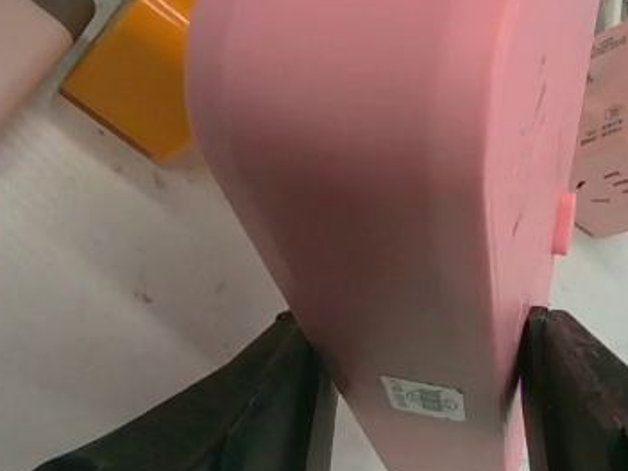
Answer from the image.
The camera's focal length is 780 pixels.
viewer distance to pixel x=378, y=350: 11.7cm
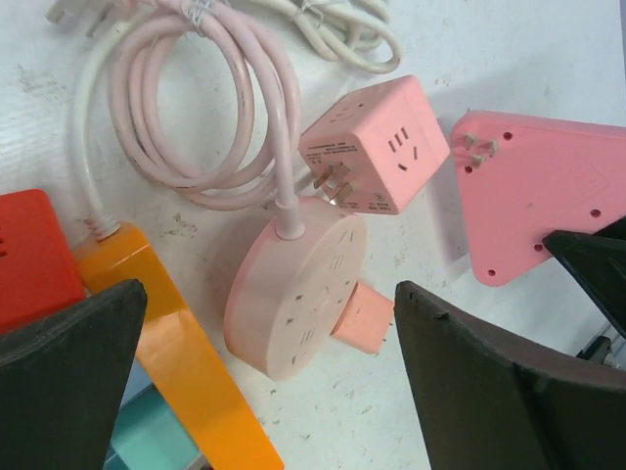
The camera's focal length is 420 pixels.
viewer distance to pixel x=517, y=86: 41.6cm
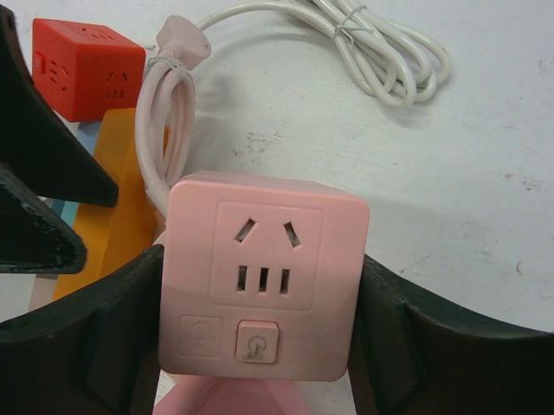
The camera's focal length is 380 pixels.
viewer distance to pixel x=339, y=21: 27.2cm
